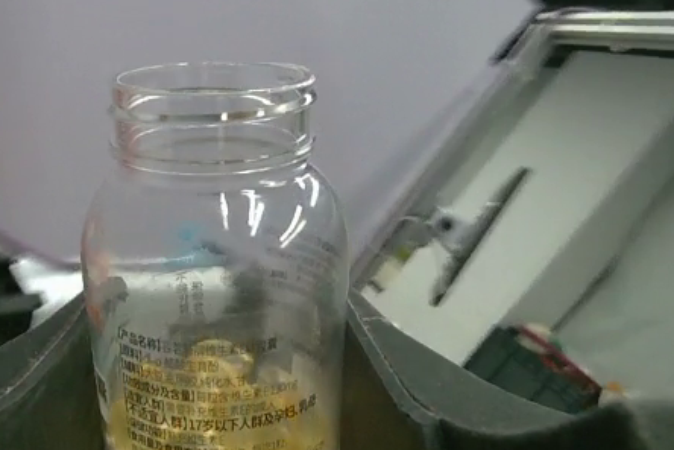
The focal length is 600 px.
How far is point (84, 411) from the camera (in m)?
0.109
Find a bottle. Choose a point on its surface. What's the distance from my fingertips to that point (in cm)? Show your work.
Where the fingertips would meet: at (224, 290), depth: about 14.9 cm
Bottle: at (213, 245), depth: about 9.2 cm
Forward = object depth - fingertip depth = 9.2 - 14.9 = -5.7 cm
Right of the fingertips: about 0.1 cm
Down from the fingertips: about -1.4 cm
Total distance = sqrt(forward^2 + right^2 + down^2) = sqrt((-5.7)^2 + 0.1^2 + (-1.4)^2) = 5.9 cm
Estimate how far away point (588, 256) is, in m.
2.818
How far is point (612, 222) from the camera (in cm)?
277.8
